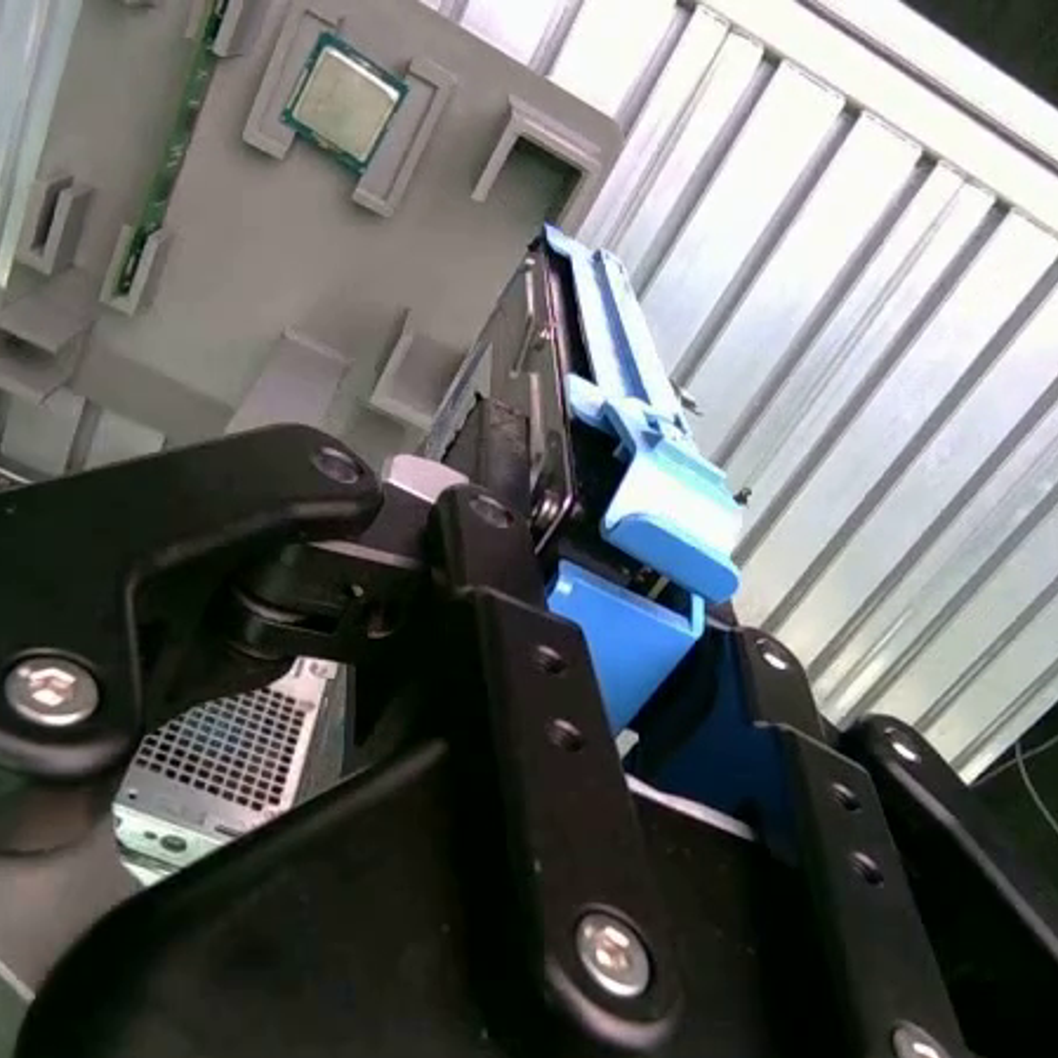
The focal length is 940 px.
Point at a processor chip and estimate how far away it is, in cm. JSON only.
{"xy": [342, 107], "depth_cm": 35.6}
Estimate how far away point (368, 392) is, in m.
0.43
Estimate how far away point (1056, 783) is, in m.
1.67
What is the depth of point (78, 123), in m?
0.37
